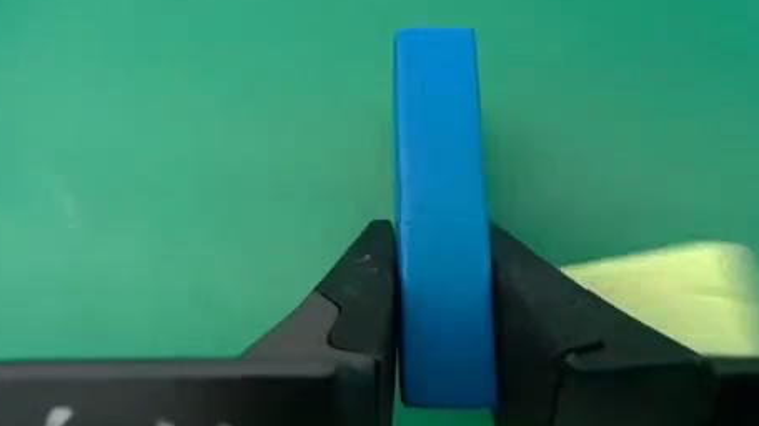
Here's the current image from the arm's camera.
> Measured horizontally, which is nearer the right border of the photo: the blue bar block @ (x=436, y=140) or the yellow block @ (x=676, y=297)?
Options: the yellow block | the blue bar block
the yellow block
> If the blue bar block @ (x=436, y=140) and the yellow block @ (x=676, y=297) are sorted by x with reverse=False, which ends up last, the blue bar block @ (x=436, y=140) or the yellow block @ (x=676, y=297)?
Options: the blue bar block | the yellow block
the yellow block
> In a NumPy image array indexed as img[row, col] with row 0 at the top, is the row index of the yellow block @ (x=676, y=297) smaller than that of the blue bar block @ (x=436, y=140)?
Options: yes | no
no
